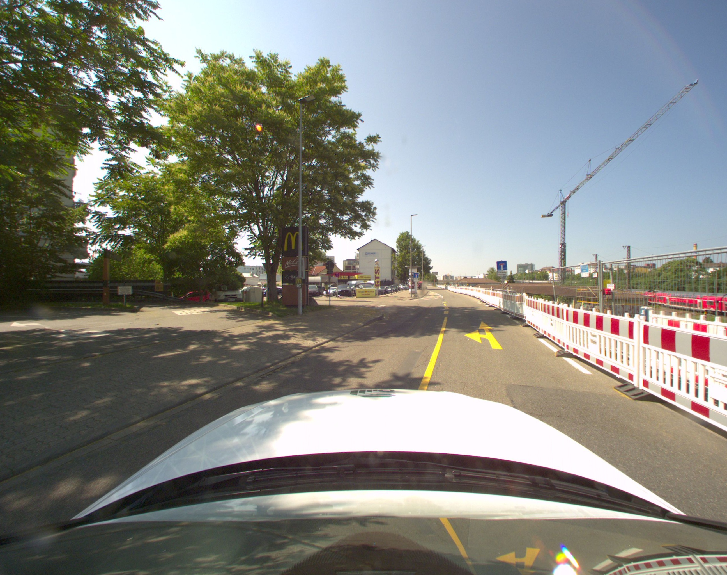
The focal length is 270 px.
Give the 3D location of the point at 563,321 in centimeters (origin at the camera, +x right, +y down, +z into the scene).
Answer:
(430, 77, 600)

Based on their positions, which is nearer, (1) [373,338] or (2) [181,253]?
(1) [373,338]

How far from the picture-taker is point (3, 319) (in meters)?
11.5

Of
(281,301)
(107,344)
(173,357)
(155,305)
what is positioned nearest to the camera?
(173,357)

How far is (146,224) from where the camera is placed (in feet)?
67.9

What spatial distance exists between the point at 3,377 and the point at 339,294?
102 feet

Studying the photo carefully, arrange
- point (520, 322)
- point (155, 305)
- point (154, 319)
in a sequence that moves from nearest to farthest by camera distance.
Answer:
point (520, 322), point (154, 319), point (155, 305)

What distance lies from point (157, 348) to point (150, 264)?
20.2 meters

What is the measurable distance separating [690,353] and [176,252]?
22.7m

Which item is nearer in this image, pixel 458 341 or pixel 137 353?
pixel 137 353

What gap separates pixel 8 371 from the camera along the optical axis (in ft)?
14.9

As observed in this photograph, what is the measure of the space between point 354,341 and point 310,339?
1.30 meters

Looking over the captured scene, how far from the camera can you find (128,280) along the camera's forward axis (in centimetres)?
2416

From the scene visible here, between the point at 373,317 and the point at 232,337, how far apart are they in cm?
643

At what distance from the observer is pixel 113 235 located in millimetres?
19095

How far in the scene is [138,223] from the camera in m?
20.6

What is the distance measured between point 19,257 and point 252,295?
1251 cm

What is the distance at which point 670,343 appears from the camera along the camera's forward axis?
130 inches

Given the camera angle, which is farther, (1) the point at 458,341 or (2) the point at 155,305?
(2) the point at 155,305

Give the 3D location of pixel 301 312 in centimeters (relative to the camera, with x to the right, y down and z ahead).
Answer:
(-323, 129, 1313)

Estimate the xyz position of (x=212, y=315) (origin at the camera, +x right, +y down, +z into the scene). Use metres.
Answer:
(-7.37, 1.38, 12.85)

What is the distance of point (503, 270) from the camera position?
17.1 meters

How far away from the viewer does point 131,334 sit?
26.4 ft
